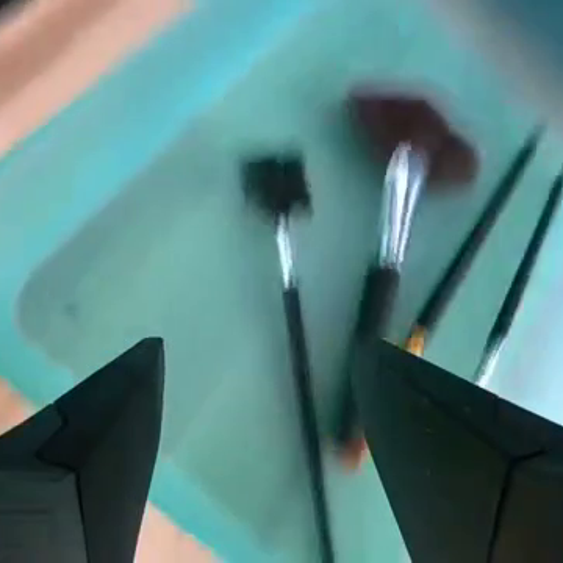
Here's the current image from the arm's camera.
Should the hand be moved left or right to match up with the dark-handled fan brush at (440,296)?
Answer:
right
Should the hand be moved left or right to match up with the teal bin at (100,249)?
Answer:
left
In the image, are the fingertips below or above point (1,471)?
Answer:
above
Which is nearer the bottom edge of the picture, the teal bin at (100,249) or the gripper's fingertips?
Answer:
the gripper's fingertips
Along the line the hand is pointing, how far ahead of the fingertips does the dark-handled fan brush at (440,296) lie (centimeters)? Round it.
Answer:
around 10 cm
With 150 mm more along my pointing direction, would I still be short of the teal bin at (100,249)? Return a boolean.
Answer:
false
